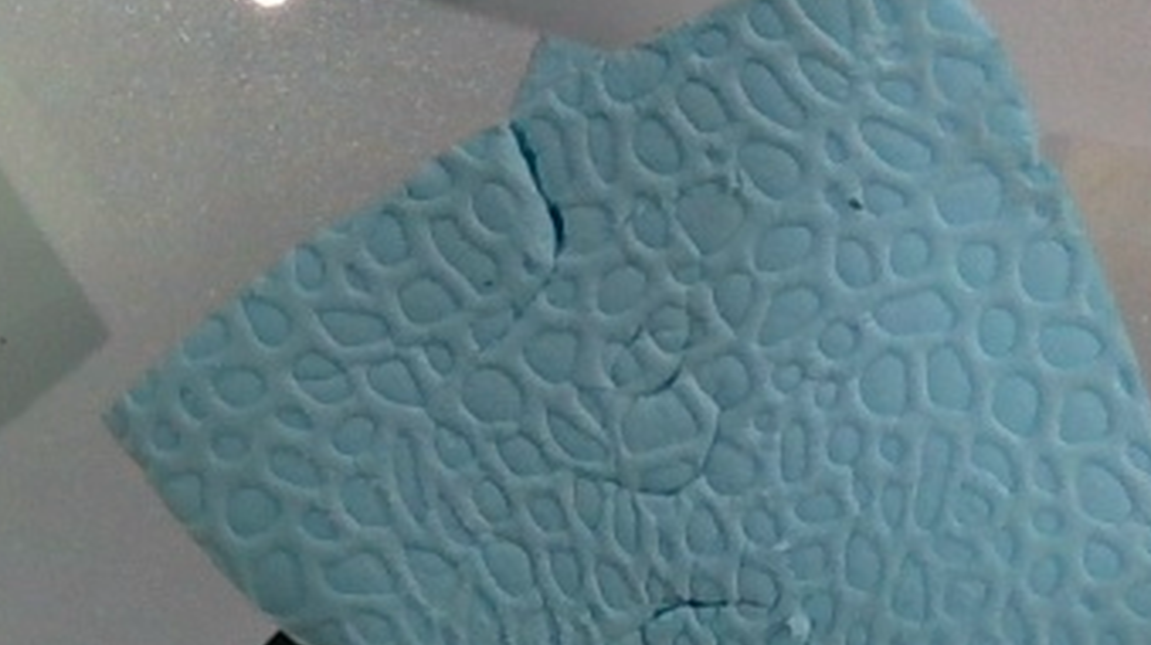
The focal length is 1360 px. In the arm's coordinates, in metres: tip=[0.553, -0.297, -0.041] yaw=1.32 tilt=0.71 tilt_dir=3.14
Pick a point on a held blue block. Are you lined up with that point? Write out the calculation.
Held blue block: pixel (711, 555)
Going straight down, the gripper lands at: (720, 584)
Offset right in the picture ≈ 0.002 m
Offset up in the picture ≈ 0.003 m
Picture right, in the arm's axes = (cos(yaw), sin(yaw)) = (cos(1.32), sin(1.32)) = (0.248, 0.969)
Picture up, in the arm's axes = (-sin(yaw), cos(yaw)) = (-0.969, 0.248)
Move = offset right * picture right + offset up * picture up = 0.002 * (0.248, 0.969) + 0.003 * (-0.969, 0.248) = (-0.002, 0.003) m
Target = tip + move = (0.553, -0.297) + (-0.002, 0.003) = (0.551, -0.294) m
Length of the move = sqrt((-0.002)^2 + 0.003^2) = 0.004 m
Lined up (within 0.02 m)? 0.004 < 0.02, so yes
